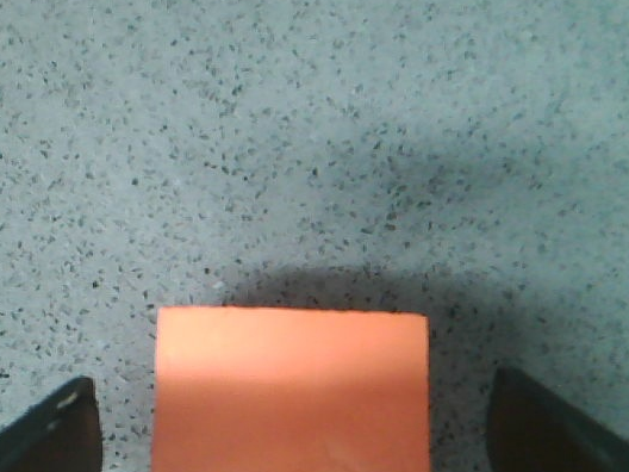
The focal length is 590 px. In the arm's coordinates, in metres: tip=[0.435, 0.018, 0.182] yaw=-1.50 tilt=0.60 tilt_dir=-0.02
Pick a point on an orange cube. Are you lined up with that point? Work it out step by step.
Orange cube: pixel (293, 463)
Where the gripper would land if lowered vertically: (305, 416)
Gap right in the image ≈ -0.003 m
Gap up in the image ≈ -0.010 m
Image right, in the arm's axes = (cos(yaw), sin(yaw)) = (cos(-1.50), sin(-1.50)) = (0.071, -0.997)
Image up, in the arm's axes = (-sin(yaw), cos(yaw)) = (0.997, 0.071)
Move = gap right · image right + gap up · image up = -0.003 · (0.071, -0.997) + (-0.010) · (0.997, 0.071) = (-0.010, 0.002) m
New position = tip + move = (0.435, 0.018) + (-0.010, 0.002) = (0.425, 0.020) m
Length of the move = √((-0.010)² + 0.002²) = 0.010 m
Lined up (within 0.02 m)? 0.010 < 0.02, so yes
